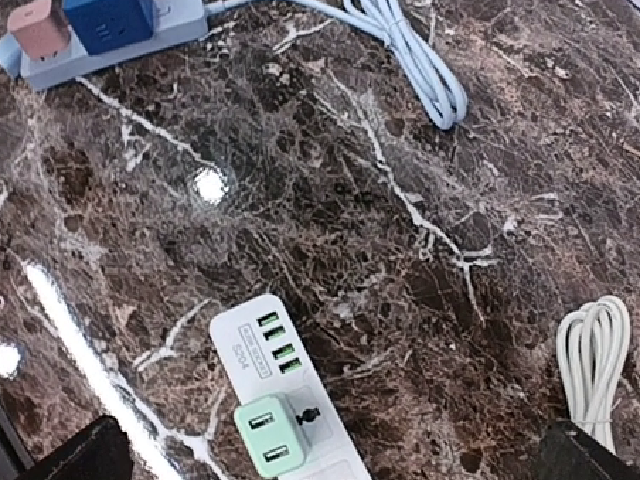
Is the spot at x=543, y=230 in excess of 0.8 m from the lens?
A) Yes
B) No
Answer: B
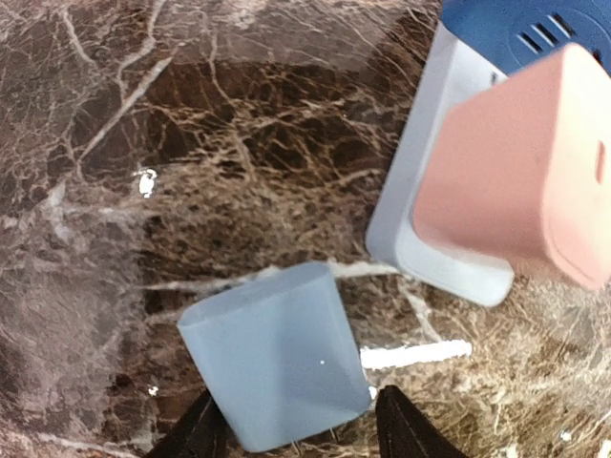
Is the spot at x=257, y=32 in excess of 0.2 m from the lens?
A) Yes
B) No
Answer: B
